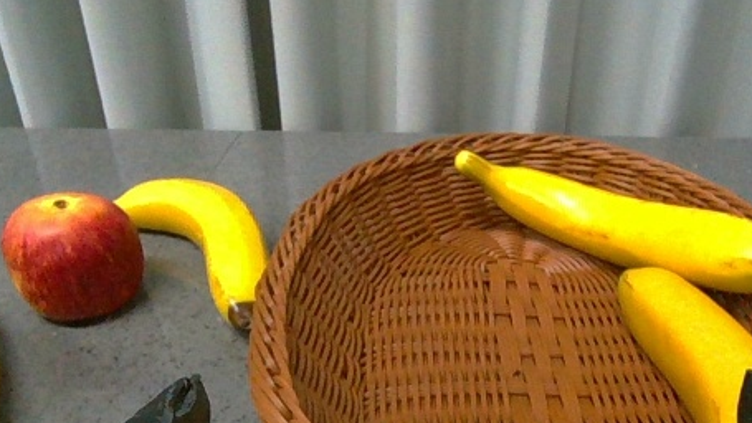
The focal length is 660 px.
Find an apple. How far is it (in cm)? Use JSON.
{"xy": [71, 247], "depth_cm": 34.8}
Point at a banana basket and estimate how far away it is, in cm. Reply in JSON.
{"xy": [456, 392], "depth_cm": 30.8}
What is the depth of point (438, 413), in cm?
29.6
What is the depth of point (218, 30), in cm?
61.2
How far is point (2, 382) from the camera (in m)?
0.33
